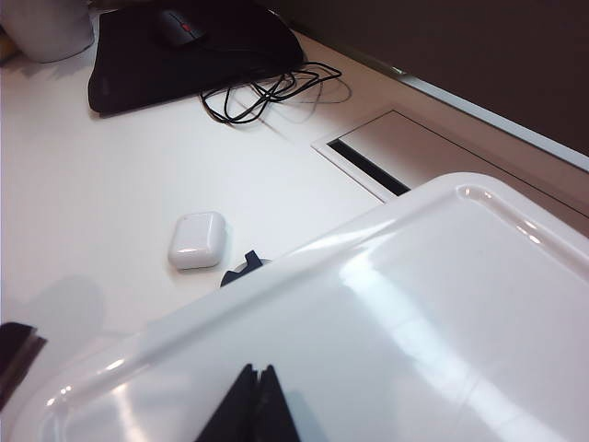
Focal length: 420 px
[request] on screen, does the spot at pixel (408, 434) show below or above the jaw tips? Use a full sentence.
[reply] The spot at pixel (408, 434) appears below the jaw tips in the picture.
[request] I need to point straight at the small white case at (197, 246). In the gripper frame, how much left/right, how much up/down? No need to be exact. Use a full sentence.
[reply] To line the gripper up with the small white case at (197, 246) in its own frame, it should move 3 inches to the left and 5 inches down.
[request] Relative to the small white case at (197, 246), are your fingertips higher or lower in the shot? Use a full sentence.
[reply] The fingertips are lower in the shot.
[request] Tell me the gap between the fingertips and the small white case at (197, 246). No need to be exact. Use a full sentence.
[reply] The straight-line distance between the gripper tips and the small white case is 10 inches.
